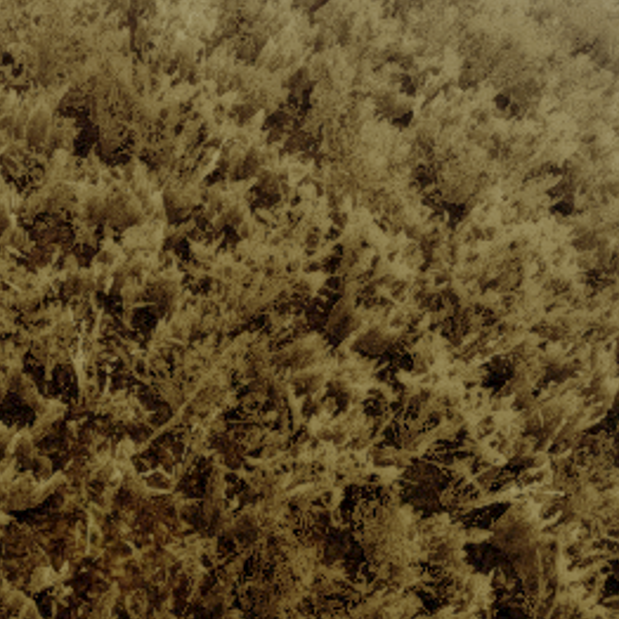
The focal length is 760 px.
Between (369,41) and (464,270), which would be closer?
(464,270)

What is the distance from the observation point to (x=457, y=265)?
4263mm

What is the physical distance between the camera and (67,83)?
396 cm

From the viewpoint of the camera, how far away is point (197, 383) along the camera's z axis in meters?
3.20

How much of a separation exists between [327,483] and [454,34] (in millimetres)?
4133

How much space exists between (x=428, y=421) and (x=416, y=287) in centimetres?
63

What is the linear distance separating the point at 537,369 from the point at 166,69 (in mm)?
2756

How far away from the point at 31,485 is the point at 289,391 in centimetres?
108

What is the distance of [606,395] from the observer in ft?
14.1

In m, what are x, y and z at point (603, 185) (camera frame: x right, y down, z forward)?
(1.94, -0.89, 5.47)

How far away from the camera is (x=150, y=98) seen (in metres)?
4.05

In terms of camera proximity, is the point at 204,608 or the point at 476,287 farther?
the point at 476,287

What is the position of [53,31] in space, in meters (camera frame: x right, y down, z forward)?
(-1.49, -1.61, 4.03)

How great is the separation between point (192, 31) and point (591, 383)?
9.87 ft

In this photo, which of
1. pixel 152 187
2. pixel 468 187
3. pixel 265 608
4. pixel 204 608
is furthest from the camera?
pixel 468 187

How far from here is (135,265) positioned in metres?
3.54

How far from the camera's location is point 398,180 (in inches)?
176

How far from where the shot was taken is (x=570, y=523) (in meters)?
3.60

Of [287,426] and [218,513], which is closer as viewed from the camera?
[218,513]

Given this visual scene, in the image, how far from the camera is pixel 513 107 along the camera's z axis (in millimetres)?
6123

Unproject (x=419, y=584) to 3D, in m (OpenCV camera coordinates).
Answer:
(0.38, 1.01, 3.22)

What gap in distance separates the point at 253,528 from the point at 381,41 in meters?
3.22

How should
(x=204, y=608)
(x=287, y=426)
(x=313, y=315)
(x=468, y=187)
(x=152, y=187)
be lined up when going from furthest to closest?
(x=468, y=187), (x=313, y=315), (x=152, y=187), (x=287, y=426), (x=204, y=608)
